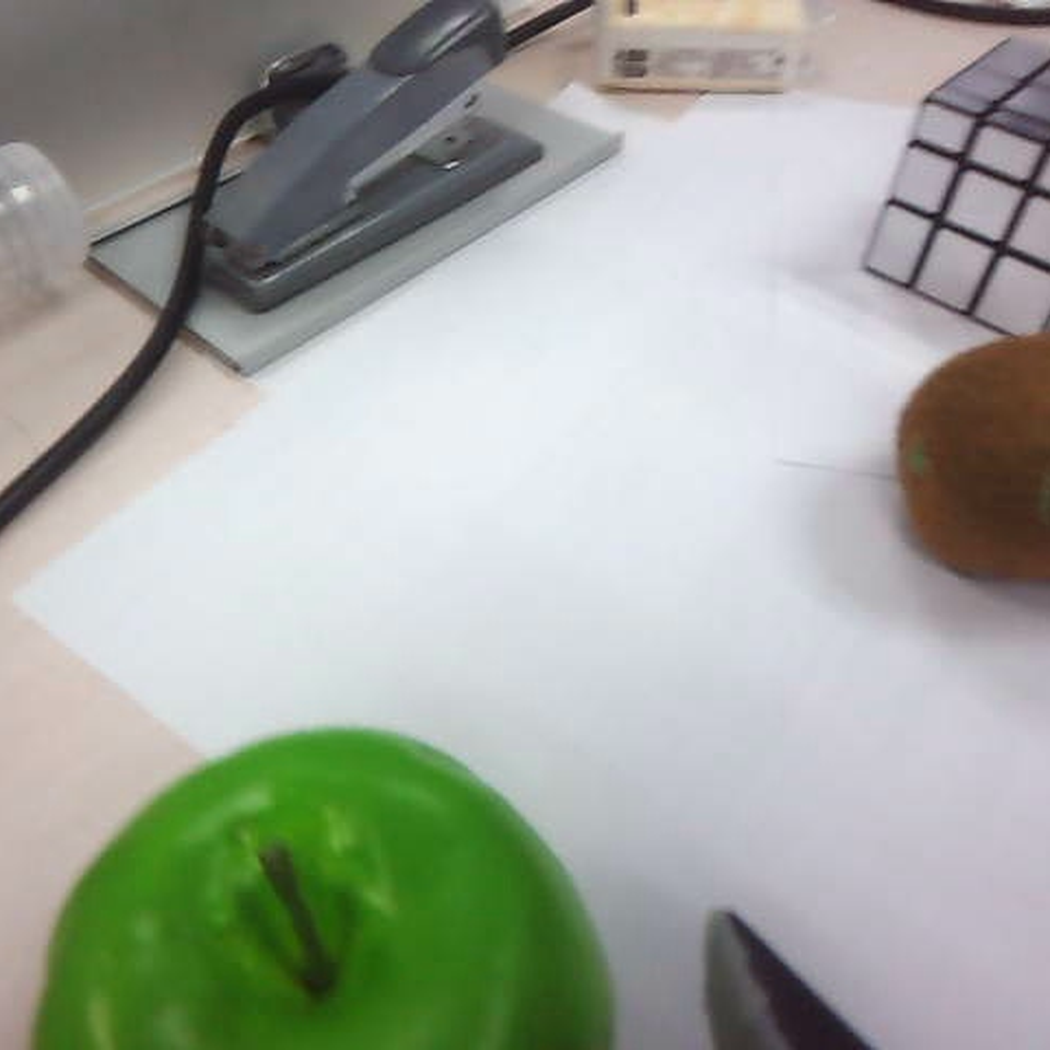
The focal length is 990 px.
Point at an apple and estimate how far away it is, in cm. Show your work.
Pixel: (327, 891)
Endpoints: (75, 889), (574, 889)
Size in pixels = 574 − 75 = 499 px
Real size ≈ 6.9 cm
Distance = focal length × real size / size in pixels = 990 × 6.9 / 499 = 13.7 cm
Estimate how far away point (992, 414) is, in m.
0.216
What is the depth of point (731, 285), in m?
0.321
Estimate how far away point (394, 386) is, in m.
0.294
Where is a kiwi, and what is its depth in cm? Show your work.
Pixel: (998, 427)
Endpoints: (997, 342), (997, 576)
Size in pixels = 576 − 342 = 234 px
Real size ≈ 5.3 cm
Distance = focal length × real size / size in pixels = 990 × 5.3 / 234 = 22.4 cm
